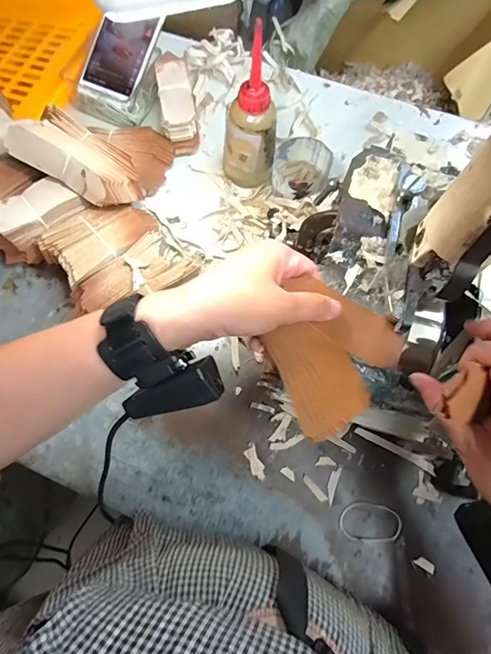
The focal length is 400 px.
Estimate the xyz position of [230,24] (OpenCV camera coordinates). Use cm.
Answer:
(-5.2, -107.5, 142.1)

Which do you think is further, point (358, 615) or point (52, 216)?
point (52, 216)

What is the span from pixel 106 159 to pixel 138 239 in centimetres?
9.1

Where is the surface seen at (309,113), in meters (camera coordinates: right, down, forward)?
(0.087, -0.293, 0.549)

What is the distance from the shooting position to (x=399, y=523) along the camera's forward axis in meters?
0.402

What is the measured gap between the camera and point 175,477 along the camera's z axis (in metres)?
0.412

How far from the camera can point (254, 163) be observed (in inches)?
18.54

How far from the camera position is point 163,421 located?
1.399 feet

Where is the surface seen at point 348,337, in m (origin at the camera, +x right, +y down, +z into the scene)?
(0.082, 0.008, 0.316)

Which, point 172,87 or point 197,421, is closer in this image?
point 197,421

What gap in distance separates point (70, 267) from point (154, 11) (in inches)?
11.43

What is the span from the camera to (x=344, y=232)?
344 mm

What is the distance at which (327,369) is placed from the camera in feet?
0.934

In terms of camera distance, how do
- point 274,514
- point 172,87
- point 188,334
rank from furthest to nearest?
point 172,87 > point 274,514 > point 188,334

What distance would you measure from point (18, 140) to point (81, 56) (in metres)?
0.206

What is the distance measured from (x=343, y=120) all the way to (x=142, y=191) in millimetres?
293

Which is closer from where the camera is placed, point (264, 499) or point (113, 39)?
point (264, 499)

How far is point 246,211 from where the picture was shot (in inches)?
19.62

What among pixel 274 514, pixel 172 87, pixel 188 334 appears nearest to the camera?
pixel 188 334

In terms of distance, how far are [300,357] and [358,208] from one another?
157 millimetres

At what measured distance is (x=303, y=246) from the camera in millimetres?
444

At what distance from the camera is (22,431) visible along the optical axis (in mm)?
254

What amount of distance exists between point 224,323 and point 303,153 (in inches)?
13.18
